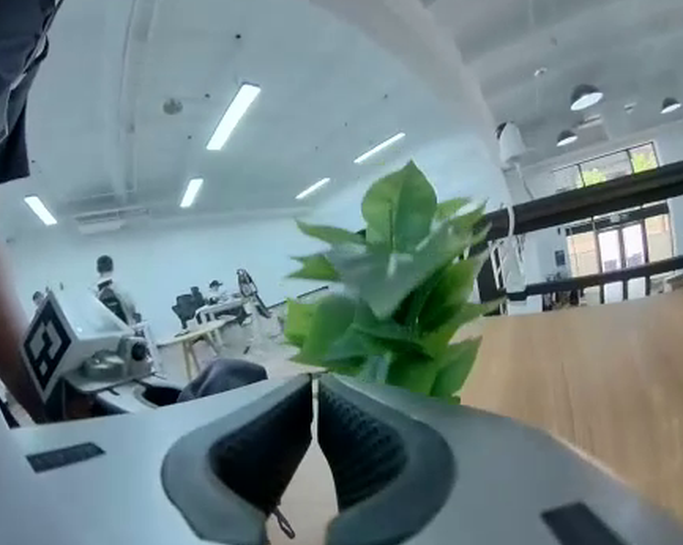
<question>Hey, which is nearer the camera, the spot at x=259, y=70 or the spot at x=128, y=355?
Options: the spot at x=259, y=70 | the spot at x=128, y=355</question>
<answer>the spot at x=128, y=355</answer>
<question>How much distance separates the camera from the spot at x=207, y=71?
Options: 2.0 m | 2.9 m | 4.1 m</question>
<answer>2.0 m</answer>
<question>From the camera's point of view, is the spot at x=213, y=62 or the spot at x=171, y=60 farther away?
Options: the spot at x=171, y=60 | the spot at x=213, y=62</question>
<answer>the spot at x=213, y=62</answer>
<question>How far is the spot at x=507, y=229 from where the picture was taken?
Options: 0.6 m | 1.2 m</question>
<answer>0.6 m</answer>
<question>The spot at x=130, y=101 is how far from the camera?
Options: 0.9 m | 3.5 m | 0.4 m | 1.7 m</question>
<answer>1.7 m</answer>
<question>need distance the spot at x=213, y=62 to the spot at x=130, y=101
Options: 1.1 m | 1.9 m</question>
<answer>1.1 m</answer>
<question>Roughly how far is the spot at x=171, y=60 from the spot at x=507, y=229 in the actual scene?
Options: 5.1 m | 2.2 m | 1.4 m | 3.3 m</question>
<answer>3.3 m</answer>
